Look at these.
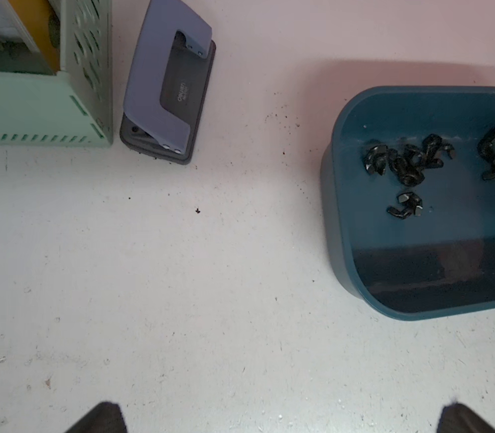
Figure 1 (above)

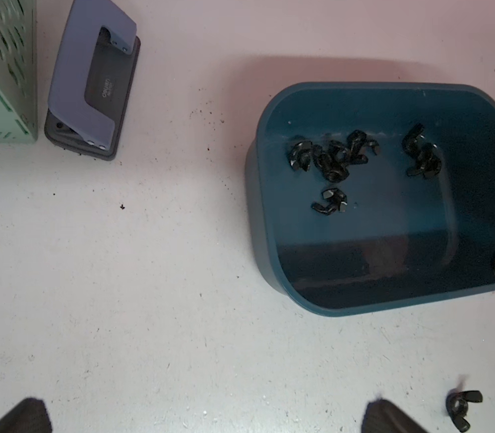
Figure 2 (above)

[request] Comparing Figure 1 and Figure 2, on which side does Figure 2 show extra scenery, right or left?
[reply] right
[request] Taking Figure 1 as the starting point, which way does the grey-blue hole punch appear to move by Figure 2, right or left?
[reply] left
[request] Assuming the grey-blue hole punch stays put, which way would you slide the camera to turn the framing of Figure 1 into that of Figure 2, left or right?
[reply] right
